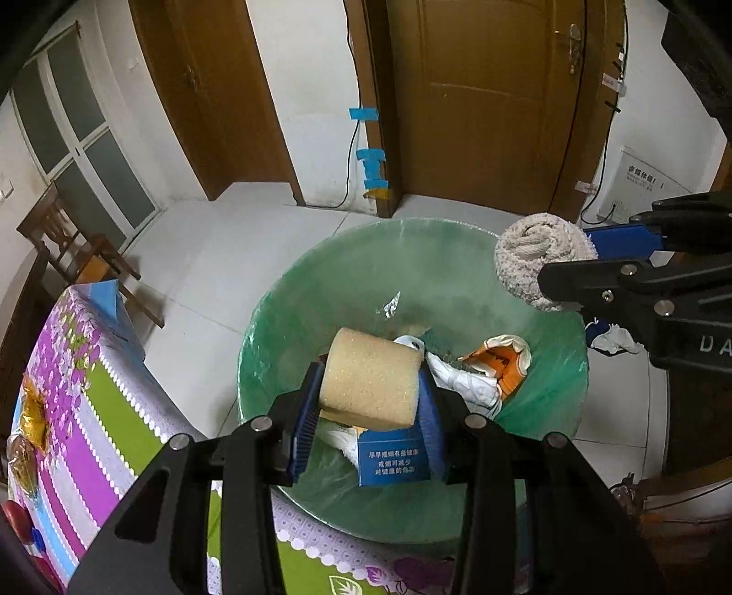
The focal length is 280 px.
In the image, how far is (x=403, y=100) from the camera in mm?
1019

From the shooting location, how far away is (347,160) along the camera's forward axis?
46.12 inches

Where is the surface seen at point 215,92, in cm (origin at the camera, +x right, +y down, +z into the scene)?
(-95.6, -132.2, 118.0)

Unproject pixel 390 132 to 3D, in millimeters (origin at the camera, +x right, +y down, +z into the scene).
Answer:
(94, -753, 1069)

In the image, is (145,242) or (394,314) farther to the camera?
(145,242)

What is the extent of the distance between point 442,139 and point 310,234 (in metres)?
0.81

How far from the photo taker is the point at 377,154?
42.34 inches

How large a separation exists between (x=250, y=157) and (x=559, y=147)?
72.26 inches

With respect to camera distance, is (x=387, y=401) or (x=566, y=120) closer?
(x=387, y=401)

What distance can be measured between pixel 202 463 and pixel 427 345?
0.26m

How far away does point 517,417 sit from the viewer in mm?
205

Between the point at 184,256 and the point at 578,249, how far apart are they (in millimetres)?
1869

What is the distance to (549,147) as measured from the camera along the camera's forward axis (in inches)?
36.01

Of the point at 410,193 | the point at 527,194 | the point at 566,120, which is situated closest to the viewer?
the point at 566,120

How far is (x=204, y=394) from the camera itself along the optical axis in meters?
0.95

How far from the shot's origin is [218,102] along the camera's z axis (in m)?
1.25

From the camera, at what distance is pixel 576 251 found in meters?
0.10
